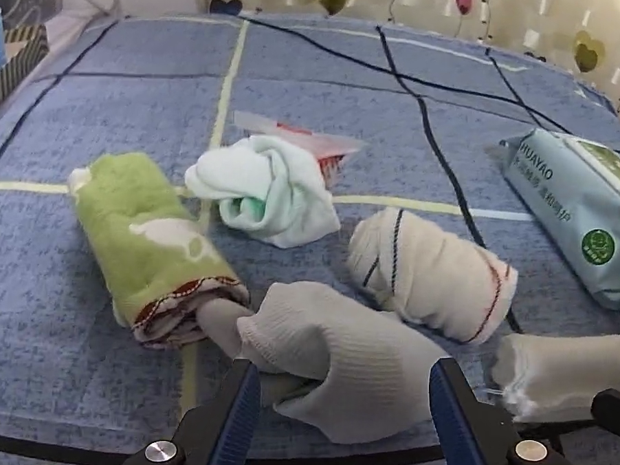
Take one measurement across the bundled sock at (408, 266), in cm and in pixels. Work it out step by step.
Physical span ≈ 7.9 cm
Edge pixels: (352, 239), (506, 314)
Span in pixels = √((506 − 352)² + (314 − 239)²) = 171 px
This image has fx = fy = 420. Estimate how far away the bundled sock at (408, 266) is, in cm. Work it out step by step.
Depth = focal length × physical span ÷ span in pixels = 420 × 7.9 ÷ 171 = 19.4 cm
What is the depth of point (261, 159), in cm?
20.1
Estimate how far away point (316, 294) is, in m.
0.153
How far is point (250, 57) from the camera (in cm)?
37.8
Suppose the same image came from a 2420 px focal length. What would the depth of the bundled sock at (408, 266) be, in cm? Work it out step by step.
Depth = focal length × physical span ÷ span in pixels = 2420 × 7.9 ÷ 171 = 111.8 cm
